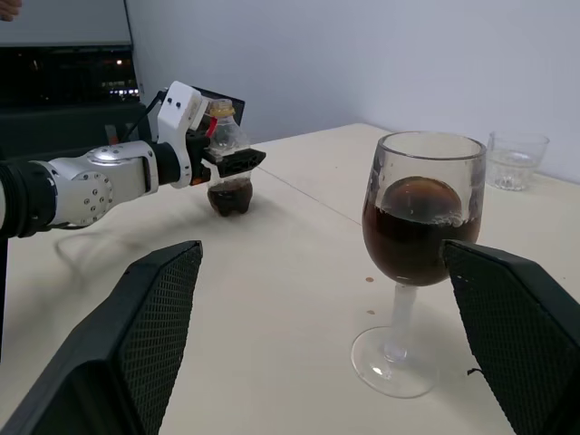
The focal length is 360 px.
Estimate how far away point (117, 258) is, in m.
0.42
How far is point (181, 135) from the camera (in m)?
0.41
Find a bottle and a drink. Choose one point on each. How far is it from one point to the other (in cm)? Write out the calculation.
Bottle: at (230, 192), depth ≈ 48.3 cm
Drink: at (418, 215), depth ≈ 20.5 cm
Gap in the image plane ≈ 15.3 cm
Depth gap = 48.3 - 20.5 = 27.8 cm
Straight-line distance = sqrt(gap in the image plane^2 + depth gap^2) = sqrt(15.3^2 + 27.8^2) = 31.7 cm
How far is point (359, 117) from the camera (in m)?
0.94
